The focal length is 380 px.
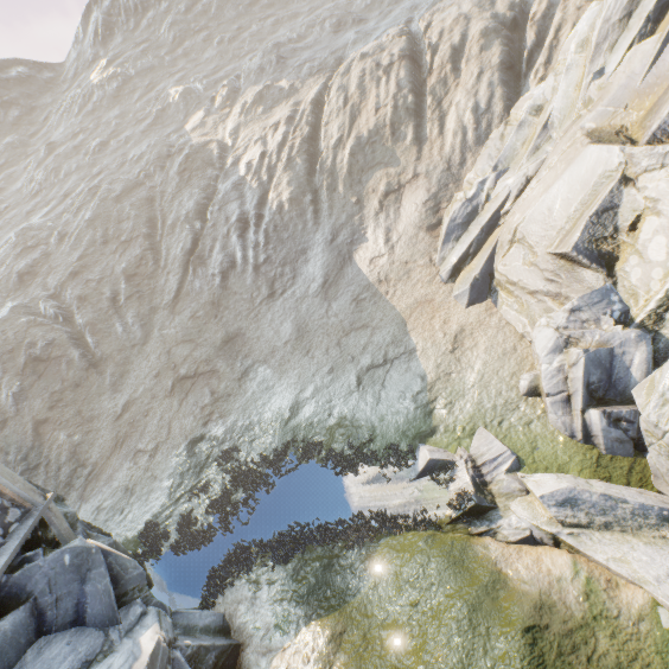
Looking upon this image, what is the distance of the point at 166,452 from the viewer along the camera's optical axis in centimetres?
2126

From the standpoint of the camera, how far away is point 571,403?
40.0ft

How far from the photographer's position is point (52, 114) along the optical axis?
73.2 metres

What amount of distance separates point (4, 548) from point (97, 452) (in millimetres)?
15305

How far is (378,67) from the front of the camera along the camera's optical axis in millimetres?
33068

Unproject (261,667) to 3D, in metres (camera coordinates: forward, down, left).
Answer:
(10.25, 9.09, 1.98)

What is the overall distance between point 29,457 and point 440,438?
85.2 feet

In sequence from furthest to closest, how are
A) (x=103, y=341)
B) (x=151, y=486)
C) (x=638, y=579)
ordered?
(x=103, y=341) → (x=151, y=486) → (x=638, y=579)

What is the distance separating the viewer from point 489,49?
26.1 m

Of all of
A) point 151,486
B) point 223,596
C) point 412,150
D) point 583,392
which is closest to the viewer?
point 583,392

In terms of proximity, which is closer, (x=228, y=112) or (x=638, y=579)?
(x=638, y=579)

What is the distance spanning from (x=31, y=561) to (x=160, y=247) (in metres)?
29.6

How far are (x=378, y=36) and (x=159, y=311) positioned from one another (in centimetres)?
3512

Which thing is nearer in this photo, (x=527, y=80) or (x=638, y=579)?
(x=638, y=579)

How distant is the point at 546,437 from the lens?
12319 mm

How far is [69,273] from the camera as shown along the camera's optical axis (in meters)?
35.1

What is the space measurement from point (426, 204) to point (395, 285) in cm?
607

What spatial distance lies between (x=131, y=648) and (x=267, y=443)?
10.1 meters

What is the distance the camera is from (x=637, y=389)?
10.7 meters

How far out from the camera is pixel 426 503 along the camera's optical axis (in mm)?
12742

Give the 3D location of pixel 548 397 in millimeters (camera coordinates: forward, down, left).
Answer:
(12747, 2181, -7311)

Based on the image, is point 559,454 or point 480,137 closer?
point 559,454

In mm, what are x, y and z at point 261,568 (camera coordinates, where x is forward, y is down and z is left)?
(13282, 8264, 2556)
